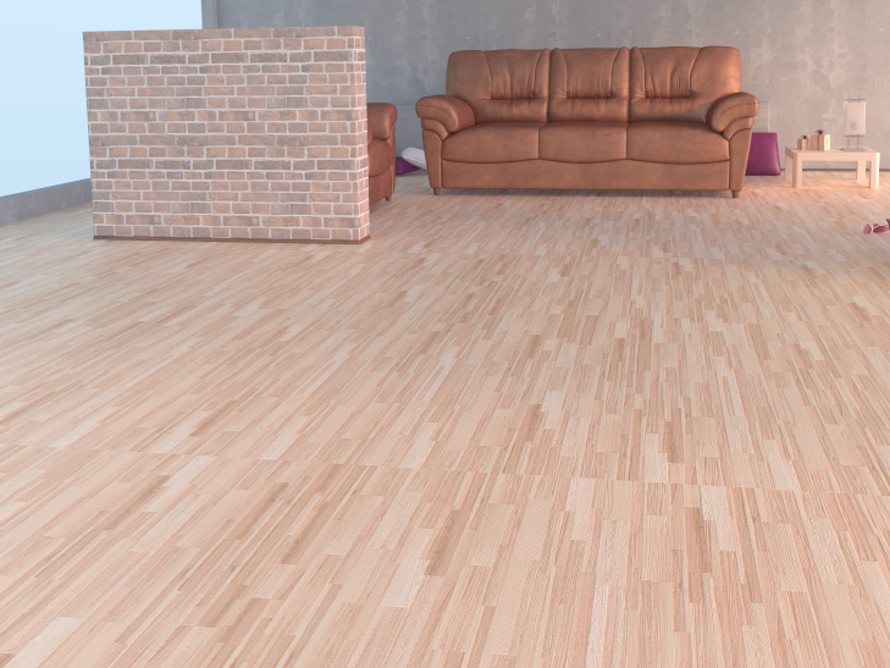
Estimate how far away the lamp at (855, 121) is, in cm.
740.8
